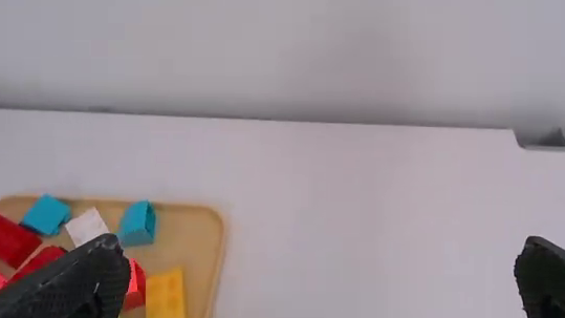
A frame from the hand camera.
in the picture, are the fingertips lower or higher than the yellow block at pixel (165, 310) higher
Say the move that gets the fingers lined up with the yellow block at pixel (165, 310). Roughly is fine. left by 13 centimetres, down by 24 centimetres
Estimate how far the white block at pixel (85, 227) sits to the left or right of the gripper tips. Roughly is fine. left by 24 centimetres
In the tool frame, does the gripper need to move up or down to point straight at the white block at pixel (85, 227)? down
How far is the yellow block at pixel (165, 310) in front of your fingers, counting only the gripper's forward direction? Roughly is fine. 17 centimetres
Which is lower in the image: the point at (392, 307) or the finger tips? the point at (392, 307)
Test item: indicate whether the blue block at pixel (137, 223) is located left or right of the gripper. left
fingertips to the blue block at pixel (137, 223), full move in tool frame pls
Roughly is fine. left by 18 centimetres, down by 20 centimetres, forward by 24 centimetres
